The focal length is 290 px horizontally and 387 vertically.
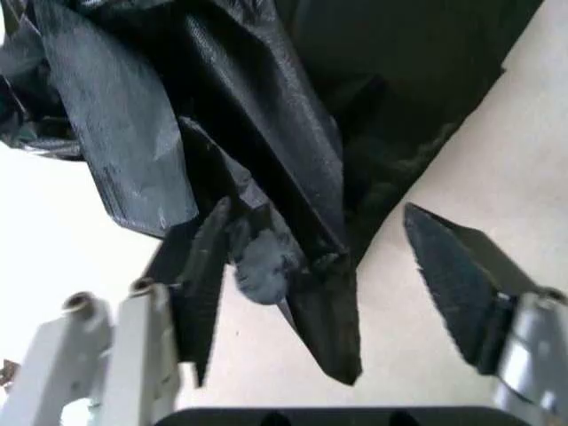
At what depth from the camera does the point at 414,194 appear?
29.7cm

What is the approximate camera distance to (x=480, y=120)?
10.16 inches

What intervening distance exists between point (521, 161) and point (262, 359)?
382 millimetres

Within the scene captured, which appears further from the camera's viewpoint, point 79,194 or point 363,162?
point 79,194

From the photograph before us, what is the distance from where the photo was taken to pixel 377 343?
0.413m

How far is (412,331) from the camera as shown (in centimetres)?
39.5

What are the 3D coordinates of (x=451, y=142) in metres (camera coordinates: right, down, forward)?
(0.161, -0.052, 0.270)

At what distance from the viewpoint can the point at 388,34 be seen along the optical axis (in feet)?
0.695

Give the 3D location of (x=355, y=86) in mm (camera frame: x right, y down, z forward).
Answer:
(59, -77, 228)

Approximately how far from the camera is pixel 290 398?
500mm

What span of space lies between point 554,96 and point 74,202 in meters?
0.493

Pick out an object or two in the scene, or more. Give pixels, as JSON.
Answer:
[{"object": "bag", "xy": [323, 327]}]

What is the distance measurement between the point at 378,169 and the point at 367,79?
64 mm

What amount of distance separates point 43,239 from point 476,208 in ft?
1.705

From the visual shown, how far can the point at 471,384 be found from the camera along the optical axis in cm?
44.1

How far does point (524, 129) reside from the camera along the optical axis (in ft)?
0.846

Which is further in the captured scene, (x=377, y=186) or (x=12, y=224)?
(x=12, y=224)

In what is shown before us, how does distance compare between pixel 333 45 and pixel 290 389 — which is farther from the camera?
pixel 290 389
